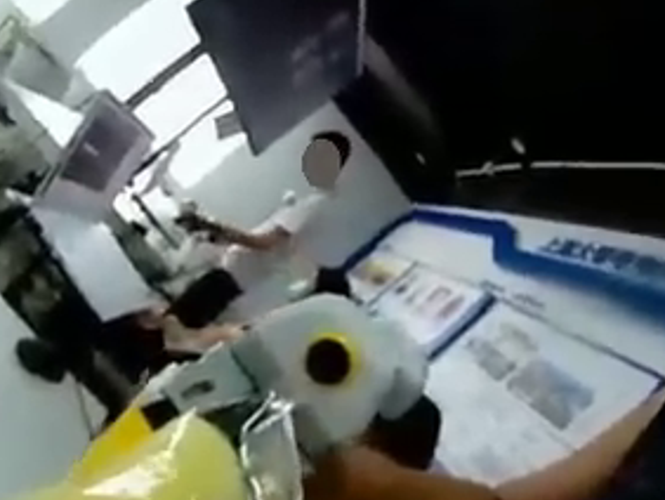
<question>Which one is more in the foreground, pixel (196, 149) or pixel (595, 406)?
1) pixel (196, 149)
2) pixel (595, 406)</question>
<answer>2</answer>
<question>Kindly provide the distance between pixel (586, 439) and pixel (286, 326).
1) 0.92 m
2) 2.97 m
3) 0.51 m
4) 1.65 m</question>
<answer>4</answer>
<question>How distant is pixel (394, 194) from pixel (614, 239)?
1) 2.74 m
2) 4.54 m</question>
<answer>1</answer>
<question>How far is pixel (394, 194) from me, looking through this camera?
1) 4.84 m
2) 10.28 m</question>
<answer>1</answer>
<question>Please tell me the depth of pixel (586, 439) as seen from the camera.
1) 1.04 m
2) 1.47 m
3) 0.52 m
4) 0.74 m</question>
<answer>2</answer>
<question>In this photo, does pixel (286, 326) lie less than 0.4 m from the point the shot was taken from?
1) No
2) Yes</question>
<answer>2</answer>
